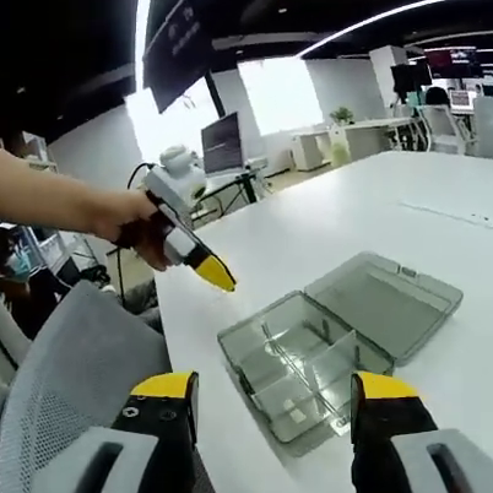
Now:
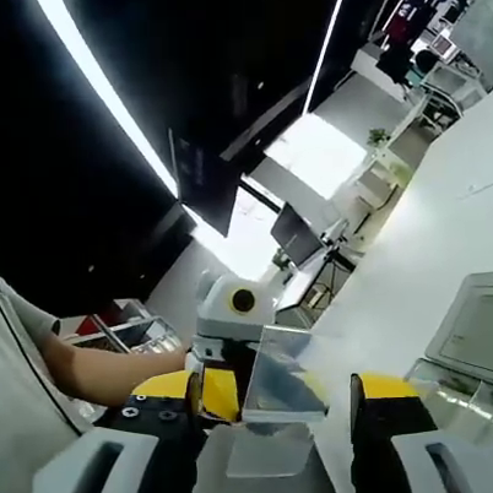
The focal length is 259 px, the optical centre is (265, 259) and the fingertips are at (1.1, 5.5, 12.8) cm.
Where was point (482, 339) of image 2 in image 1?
[358, 304]
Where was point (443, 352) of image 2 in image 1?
[319, 297]
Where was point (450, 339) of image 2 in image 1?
[329, 290]
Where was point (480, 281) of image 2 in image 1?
[374, 261]
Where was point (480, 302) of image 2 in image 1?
[365, 277]
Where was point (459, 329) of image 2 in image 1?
[340, 287]
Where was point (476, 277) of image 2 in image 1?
[372, 257]
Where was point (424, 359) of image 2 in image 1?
[302, 293]
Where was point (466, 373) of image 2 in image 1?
[340, 318]
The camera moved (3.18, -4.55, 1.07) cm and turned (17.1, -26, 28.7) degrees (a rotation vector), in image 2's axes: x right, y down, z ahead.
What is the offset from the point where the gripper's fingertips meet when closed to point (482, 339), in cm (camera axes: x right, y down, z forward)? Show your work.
Same point in image 1: (358, 304)
Lens distortion: too large to triangulate
Estimated depth: about 18.4 cm
Right of the camera: about 21.9 cm
Down from the camera: about 8.1 cm
From the fingertips = (right, down, depth) - fingertips = (21.9, 8.1, 18.4) - (1.1, 5.5, 12.8) = (20.8, 2.6, 5.6) cm
Between the fingers? no
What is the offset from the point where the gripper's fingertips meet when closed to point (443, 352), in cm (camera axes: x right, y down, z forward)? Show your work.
Same point in image 1: (319, 297)
Lens distortion: too large to triangulate
Estimated depth: about 22.4 cm
Right of the camera: about 19.6 cm
Down from the camera: about 10.4 cm
From the fingertips = (right, down, depth) - fingertips = (19.6, 10.4, 22.4) - (1.1, 5.5, 12.8) = (18.5, 4.9, 9.6) cm
Between the fingers? no
